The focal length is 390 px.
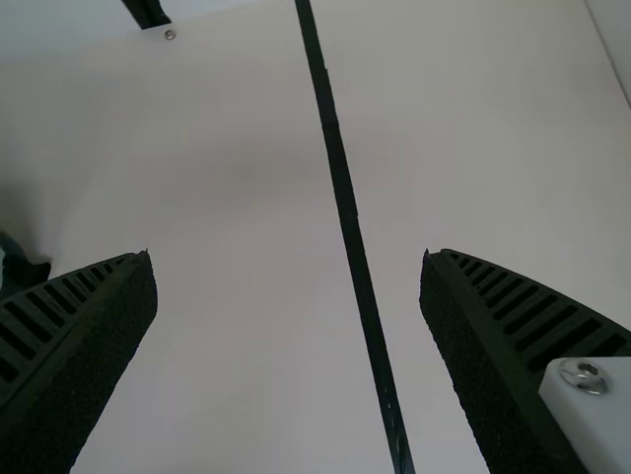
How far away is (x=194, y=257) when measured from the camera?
0.406 m

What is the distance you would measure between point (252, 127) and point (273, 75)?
70 millimetres

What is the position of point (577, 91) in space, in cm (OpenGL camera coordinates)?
(28.1, 15.6, -41.2)

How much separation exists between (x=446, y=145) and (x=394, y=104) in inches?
2.88

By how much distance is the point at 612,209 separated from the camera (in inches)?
15.00

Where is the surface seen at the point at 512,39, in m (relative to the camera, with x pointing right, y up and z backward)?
(0.221, 0.223, -0.433)

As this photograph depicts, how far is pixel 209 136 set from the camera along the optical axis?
437mm

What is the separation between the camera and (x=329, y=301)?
0.383m

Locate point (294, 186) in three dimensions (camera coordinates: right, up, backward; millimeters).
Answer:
(-23, 54, -414)

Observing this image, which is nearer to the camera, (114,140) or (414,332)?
(414,332)

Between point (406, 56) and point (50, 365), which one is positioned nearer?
point (50, 365)

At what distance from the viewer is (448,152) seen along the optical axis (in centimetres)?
40.8

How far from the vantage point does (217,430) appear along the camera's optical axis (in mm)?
364

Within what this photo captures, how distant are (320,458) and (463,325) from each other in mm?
323

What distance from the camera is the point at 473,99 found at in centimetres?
42.0

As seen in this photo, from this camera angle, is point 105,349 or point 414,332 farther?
point 414,332

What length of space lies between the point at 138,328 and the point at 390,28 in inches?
18.03

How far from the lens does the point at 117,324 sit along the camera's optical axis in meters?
0.091

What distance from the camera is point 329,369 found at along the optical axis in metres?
0.368

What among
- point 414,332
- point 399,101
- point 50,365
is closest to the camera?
point 50,365

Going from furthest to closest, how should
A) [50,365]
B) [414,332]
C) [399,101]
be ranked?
[399,101] → [414,332] → [50,365]

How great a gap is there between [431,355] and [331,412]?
0.107 meters

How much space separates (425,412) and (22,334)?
0.349 metres
